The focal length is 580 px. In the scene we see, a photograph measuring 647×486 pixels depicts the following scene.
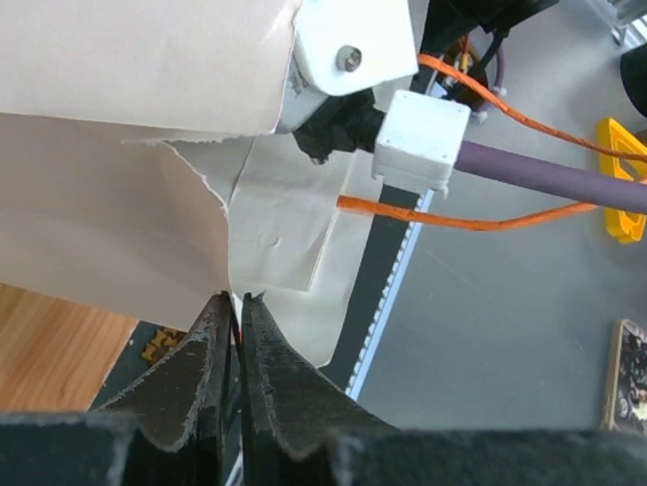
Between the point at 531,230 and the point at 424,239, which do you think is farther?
the point at 531,230

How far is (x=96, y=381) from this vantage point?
1.034 ft

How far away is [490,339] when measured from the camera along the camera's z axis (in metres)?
0.511

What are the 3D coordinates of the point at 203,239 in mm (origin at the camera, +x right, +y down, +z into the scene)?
(-27, -1, 127)

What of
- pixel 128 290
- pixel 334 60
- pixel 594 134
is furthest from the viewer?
pixel 594 134

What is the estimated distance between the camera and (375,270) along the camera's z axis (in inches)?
17.68

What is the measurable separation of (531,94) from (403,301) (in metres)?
0.296

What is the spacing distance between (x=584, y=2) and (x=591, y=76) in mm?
103

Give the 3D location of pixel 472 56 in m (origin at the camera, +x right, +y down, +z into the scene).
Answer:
(0.140, -0.178, 0.573)

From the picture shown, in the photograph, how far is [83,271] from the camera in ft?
0.526

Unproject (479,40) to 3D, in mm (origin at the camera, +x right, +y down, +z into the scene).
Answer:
(151, -199, 591)

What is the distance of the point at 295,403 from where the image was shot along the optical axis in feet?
0.263

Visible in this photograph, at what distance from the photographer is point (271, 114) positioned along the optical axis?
9.0 centimetres

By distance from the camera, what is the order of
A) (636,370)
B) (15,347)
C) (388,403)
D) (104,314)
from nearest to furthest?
(15,347)
(104,314)
(388,403)
(636,370)

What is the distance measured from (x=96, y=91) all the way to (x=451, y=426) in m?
0.426

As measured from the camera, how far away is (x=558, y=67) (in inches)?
26.15

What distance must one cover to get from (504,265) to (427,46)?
20.5cm

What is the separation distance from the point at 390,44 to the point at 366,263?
32.3 centimetres

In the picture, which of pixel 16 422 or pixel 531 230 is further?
pixel 531 230

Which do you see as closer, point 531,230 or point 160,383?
point 160,383

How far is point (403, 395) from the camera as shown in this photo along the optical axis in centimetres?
44.3

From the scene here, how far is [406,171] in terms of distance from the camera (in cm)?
13.6

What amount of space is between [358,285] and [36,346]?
229 millimetres
